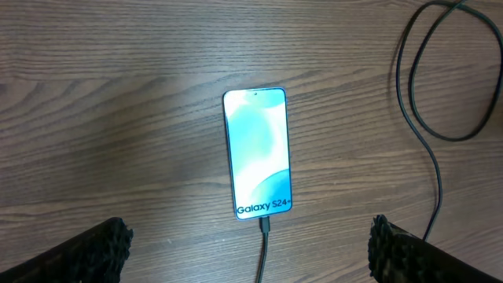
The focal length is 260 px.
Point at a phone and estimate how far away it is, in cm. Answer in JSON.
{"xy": [254, 106], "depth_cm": 30.0}
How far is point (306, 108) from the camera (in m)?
0.327
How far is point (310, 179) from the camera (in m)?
0.344
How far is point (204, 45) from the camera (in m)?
0.285
